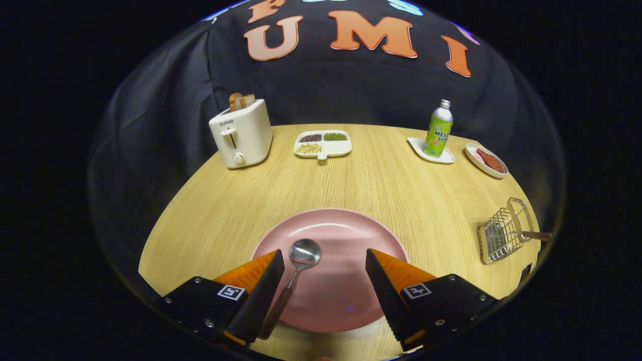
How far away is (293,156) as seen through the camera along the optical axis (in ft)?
1.47

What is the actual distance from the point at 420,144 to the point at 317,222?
0.46 m

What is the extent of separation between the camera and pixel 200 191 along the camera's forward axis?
0.35 meters

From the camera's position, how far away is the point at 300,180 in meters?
0.36

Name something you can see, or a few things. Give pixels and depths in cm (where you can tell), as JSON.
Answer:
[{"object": "small dish", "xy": [486, 160]}, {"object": "desk", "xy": [210, 221], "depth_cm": 27.5}, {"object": "handle", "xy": [536, 235]}, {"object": "wire cutlery holder", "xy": [502, 233]}, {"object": "bottle", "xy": [437, 129], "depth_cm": 34.8}, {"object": "spoon", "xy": [299, 266], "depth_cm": 19.5}]

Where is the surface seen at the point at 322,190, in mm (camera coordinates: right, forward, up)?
(-5, 334, -8)

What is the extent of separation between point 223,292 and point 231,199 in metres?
0.30

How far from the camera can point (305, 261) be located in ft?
0.65

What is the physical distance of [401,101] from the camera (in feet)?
1.88

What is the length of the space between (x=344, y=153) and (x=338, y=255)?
0.990 ft

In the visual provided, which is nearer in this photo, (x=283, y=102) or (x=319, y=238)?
(x=319, y=238)

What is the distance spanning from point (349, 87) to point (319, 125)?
23.7 centimetres

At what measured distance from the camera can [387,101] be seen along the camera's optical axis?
0.59 meters

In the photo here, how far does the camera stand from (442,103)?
29.9 centimetres

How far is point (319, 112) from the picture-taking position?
0.70 meters

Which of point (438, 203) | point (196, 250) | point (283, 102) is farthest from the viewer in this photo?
point (283, 102)

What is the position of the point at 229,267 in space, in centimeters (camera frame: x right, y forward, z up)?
(-15.3, 20.2, -14.8)
